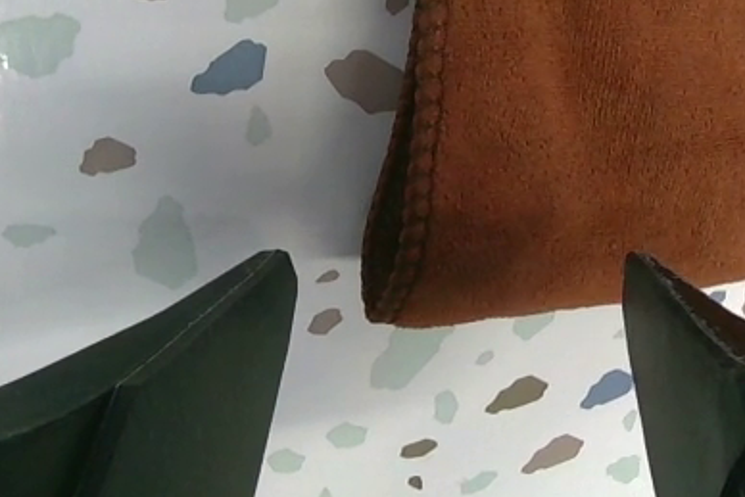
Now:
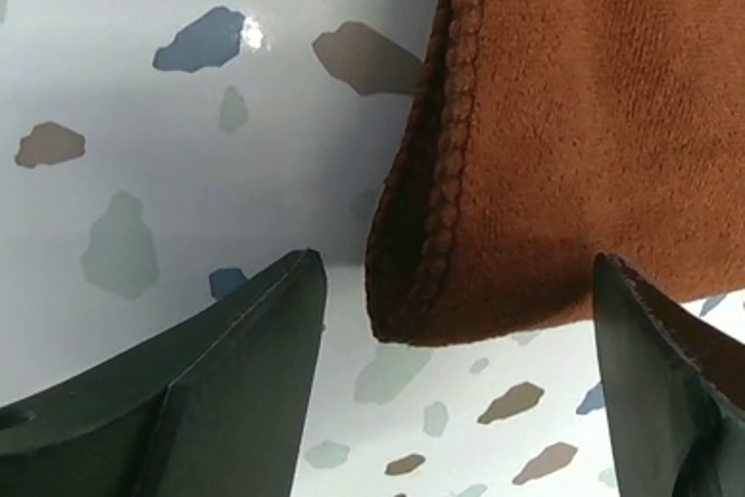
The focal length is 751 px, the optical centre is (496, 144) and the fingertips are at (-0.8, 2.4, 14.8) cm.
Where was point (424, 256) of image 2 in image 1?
[401, 244]
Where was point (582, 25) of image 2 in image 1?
[546, 42]
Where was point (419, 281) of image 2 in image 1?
[397, 267]
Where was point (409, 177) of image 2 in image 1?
[396, 178]
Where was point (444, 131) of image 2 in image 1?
[416, 135]
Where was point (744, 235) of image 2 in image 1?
[715, 232]
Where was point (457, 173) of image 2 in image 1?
[428, 171]
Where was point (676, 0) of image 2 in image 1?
[633, 16]
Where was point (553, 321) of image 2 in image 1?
[529, 309]
